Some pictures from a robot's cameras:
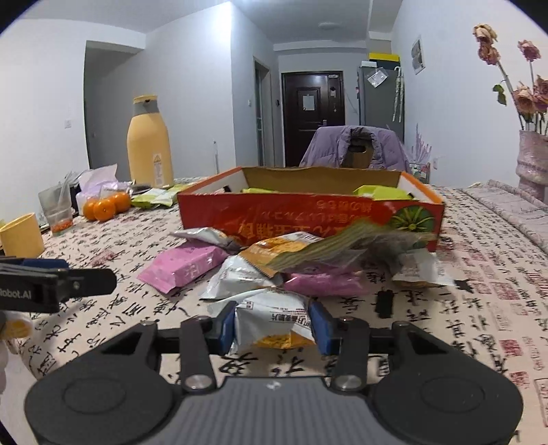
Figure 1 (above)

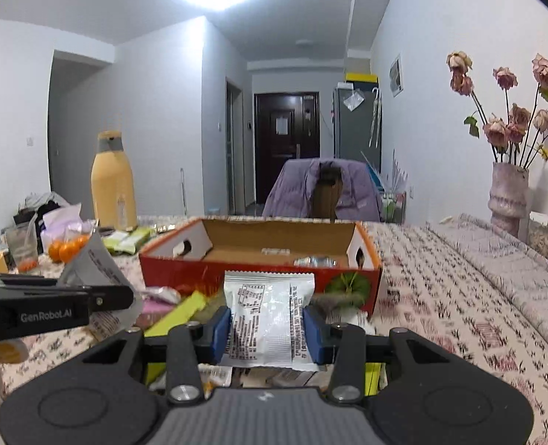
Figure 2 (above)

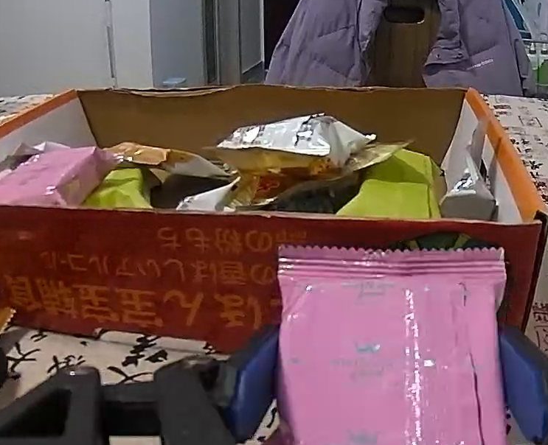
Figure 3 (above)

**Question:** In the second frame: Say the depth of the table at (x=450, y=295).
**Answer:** roughly 36.3 centimeters

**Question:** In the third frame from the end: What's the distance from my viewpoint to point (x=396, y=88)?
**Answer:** roughly 236.5 centimeters

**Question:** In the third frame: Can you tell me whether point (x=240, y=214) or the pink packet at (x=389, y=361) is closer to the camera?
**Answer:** the pink packet at (x=389, y=361)

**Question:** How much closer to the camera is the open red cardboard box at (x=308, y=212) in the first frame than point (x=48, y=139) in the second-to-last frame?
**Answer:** 287.2 centimeters

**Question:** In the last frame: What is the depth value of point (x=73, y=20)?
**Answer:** roughly 276.6 centimeters

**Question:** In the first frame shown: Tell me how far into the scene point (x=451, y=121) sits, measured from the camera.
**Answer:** roughly 121.9 centimeters

